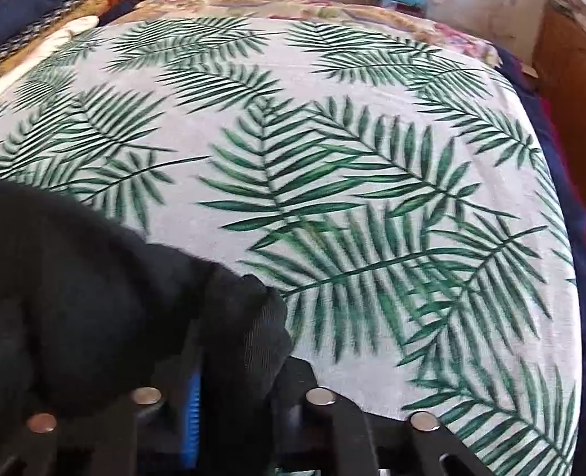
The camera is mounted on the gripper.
Input: Point 422,50 — depth? Give it in cm. Roughly is fine. Digits only.
Output: 30
Input: Roughly how much farther back than point 270,250 is point 385,88? Give it in cm. Roughly is fine. Digits only.
Output: 8
Input: From point 422,50, how far is point 506,284? Give it in cm. Roughly is fine. Digits only.
Output: 26
Input: how far is it point 262,158 to point 270,250
Give it in cm. Roughly is fine. Digits only.
Output: 6
Input: Next, the distance between point 385,88 and point 364,105. Give it in cm. Roughly is fine. Digits only.
Output: 3
Input: How far away from the viewer does point 353,170 sit? Give it in cm. Roughly is fine. Digits only.
Output: 19
Input: distance from camera to point 506,284? Give it in cm. Roughly is fine. Digits only.
Output: 15
Input: Of point 262,158 and point 364,105, which lies nearer to the camera?
Output: point 262,158
